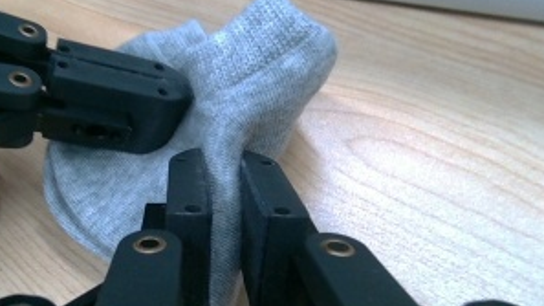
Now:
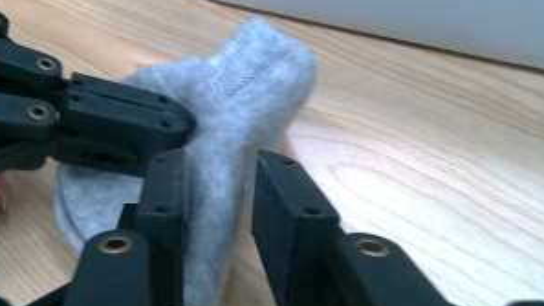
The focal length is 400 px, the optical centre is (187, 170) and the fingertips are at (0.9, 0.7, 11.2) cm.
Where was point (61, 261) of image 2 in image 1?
[57, 254]
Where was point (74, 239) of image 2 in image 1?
[67, 223]
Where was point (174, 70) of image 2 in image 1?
[171, 37]
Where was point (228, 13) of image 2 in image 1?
out of view
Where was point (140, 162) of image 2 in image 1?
[136, 134]
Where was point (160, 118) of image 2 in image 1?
[156, 85]
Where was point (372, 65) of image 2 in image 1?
[386, 31]
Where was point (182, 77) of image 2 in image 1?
[180, 46]
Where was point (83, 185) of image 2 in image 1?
[76, 166]
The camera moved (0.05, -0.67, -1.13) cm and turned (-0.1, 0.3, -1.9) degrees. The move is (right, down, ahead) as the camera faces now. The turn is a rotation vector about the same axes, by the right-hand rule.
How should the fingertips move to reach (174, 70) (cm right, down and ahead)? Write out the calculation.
In image 1: (171, 37)
Lens distortion: small
Corrected for the turn = (171, 37) rotated by (0.1, -0.3, 1.9) degrees = (173, 36)
Disparity in y = 36 - 70 = -34 px
Pixels from centre = 36 - 170 = -134 px
Depth = (focal length * move down - pixels from centre * move ahead) / disparity = (400 * (-0.67) - (-134) * (-1.13)) / (-34) = (-268 - 151.42) / (-34) = -419.42 / (-34) = 12.3 cm
Right of the camera = (x - centre x) * depth / focal length = (174 - 187) * 12.3 / 400 = -0.4 cm
Down from the camera = (y - centre y) * depth / focal length = (70 - 170) * 12.3 / 400 = -3.1 cm
From the fingertips = (right, down, depth) - fingertips = (-0.4, -3.1, 12.3) - (0.9, 0.7, 11.2) = (-1.3, -3.8, 1.1) cm
Between the fingers? no
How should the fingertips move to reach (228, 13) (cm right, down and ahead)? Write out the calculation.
In image 1: out of view, so can't triangulate
Estimated depth: about 18.9 cm
Right of the camera = (x - centre x) * depth / focal length = (228 - 187) * 18.9 / 400 = 1.9 cm
Down from the camera = (y - centre y) * depth / focal length = (13 - 170) * 18.9 / 400 = -7.4 cm
From the fingertips = (right, down, depth) - fingertips = (1.9, -7.4, 18.9) - (0.9, 0.7, 11.2) = (1.0, -8.1, 7.7) cm
Between the fingers? no
